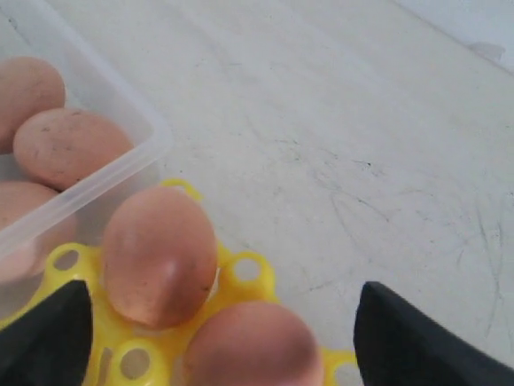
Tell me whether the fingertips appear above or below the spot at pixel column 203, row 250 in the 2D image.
below
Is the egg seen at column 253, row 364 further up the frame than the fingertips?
no
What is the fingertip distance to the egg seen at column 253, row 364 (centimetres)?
1.7 cm
